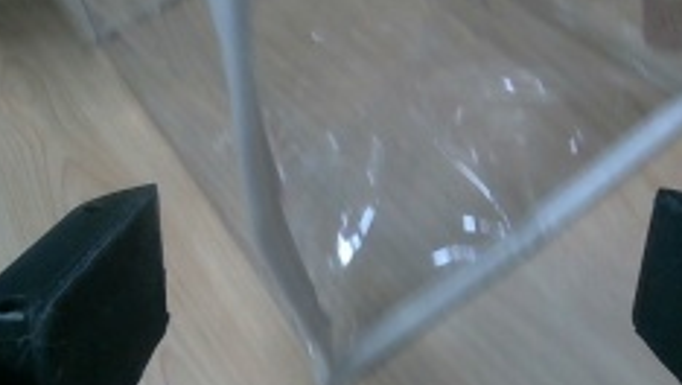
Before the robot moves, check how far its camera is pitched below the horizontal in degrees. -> 54 degrees
